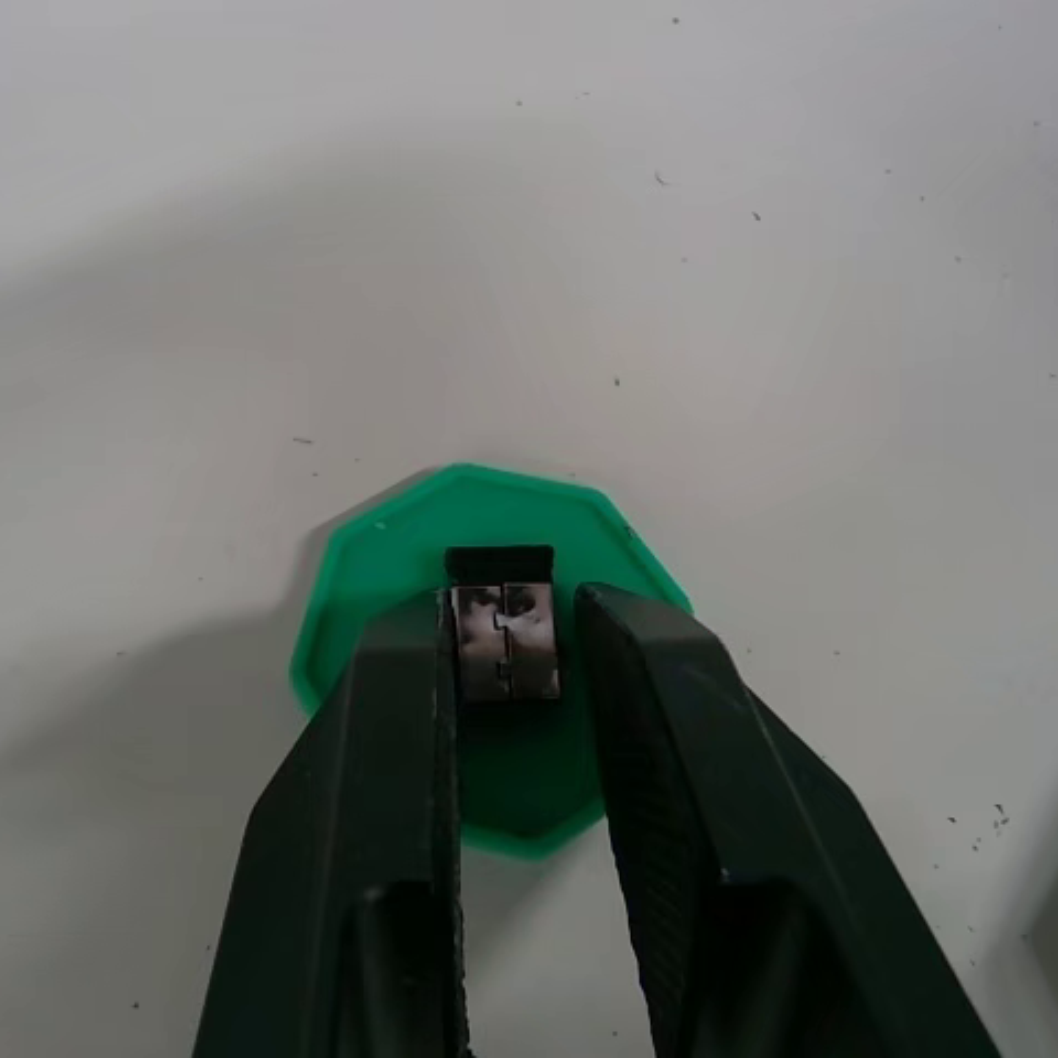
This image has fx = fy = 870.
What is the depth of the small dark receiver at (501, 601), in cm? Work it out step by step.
Real size ≈ 1.8 cm
Opposite edges: (498, 546), (508, 700)
Apparent size = sqrt((508 - 498)^2 + (700 - 546)^2) = 154 px
Depth = focal length * real size / apparent size = 870 * 1.8 / 154 = 10.2 cm
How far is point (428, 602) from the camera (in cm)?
9.4
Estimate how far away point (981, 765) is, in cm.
10.0
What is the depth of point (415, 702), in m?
0.070
